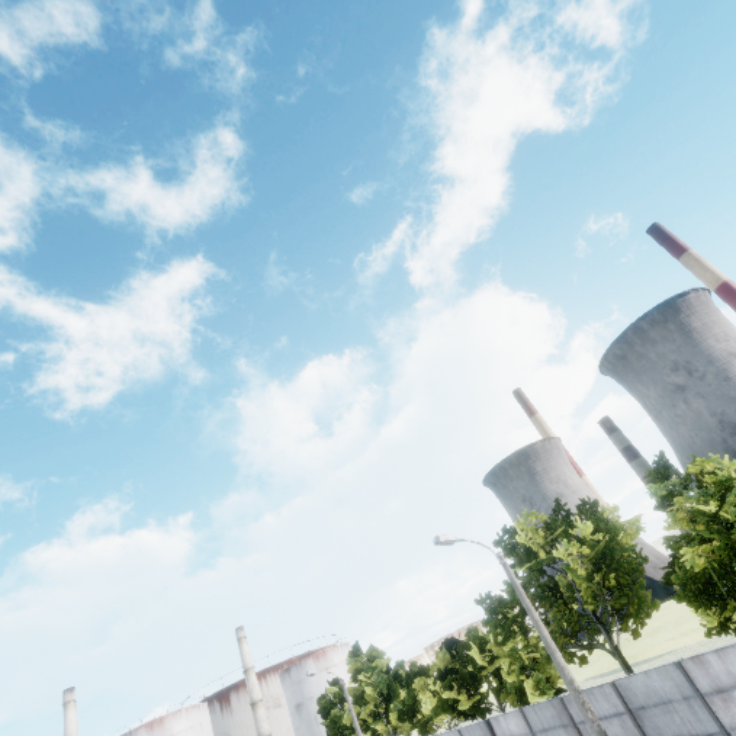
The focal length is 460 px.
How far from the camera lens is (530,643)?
62.3ft

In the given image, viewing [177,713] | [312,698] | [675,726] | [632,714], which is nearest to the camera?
[675,726]

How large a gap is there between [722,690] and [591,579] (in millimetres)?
6768

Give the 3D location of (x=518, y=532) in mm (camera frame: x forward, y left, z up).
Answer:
(20826, -7016, -7748)

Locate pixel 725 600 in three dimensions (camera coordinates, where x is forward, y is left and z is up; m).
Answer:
(12.60, -10.24, -6.73)

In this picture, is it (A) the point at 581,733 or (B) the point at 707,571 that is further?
(A) the point at 581,733

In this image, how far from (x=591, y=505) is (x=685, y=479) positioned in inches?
267

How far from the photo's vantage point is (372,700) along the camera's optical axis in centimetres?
3547

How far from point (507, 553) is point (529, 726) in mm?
7090

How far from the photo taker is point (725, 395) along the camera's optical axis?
3049 inches

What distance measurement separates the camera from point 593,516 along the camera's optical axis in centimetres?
2064

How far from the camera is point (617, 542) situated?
19773 millimetres

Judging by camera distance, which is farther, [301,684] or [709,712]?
[301,684]

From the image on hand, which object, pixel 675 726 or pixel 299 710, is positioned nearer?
pixel 675 726

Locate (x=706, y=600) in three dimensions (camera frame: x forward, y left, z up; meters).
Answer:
(12.83, -9.86, -6.85)

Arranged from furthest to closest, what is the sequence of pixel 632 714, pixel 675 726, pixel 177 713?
pixel 177 713 > pixel 632 714 > pixel 675 726

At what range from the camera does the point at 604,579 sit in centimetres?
1743

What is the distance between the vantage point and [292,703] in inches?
2835

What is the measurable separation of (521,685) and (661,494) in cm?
1701

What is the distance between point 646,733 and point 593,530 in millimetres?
8472

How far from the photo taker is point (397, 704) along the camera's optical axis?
1408 inches

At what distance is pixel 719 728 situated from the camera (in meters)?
12.0

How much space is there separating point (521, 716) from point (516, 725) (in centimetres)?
77
